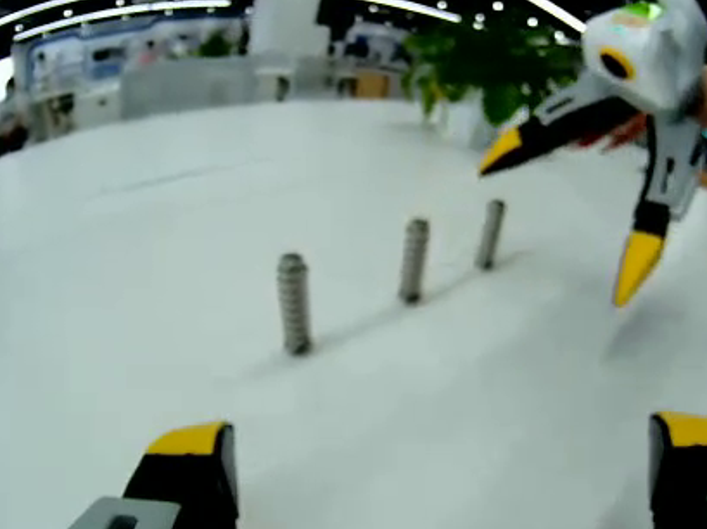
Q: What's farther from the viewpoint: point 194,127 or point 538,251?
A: point 194,127
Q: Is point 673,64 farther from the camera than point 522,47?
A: no
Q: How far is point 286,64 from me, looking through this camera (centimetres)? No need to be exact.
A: about 266 cm
